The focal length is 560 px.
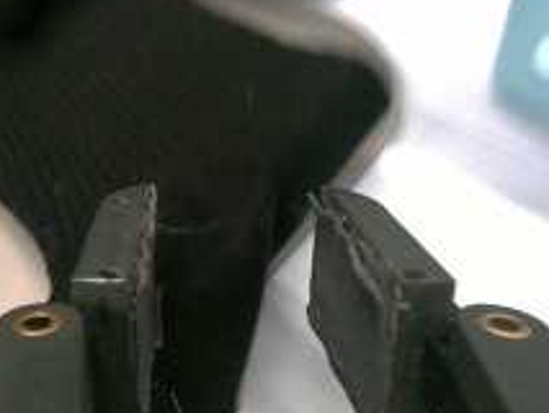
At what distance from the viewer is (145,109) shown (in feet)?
0.450

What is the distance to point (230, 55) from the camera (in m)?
0.147

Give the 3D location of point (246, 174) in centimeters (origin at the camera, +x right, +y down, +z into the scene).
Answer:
(-0.6, -0.7, 11.7)

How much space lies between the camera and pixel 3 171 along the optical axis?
14.4 centimetres

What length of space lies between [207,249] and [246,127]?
0.111ft

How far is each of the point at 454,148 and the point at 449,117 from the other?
0.034 ft

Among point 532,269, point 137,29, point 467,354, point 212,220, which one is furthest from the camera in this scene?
point 137,29

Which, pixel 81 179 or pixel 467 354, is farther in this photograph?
pixel 81 179

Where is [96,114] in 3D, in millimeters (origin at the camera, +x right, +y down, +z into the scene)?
(-46, -24, 139)

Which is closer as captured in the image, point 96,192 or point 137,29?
point 96,192

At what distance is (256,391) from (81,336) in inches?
2.61

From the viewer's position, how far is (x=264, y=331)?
12.9 centimetres

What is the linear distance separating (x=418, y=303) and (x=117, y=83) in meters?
0.104

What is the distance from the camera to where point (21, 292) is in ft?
0.440

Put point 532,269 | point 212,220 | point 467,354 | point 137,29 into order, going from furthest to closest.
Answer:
point 137,29 → point 532,269 → point 212,220 → point 467,354

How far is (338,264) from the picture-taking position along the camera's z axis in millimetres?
85

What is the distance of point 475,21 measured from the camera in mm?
178

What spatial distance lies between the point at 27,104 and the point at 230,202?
0.074 metres

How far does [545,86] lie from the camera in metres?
0.146

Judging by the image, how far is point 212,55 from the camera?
148mm

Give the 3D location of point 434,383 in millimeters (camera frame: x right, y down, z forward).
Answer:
(19, 21, 71)

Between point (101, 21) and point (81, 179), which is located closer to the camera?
point (81, 179)

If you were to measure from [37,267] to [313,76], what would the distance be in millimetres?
85
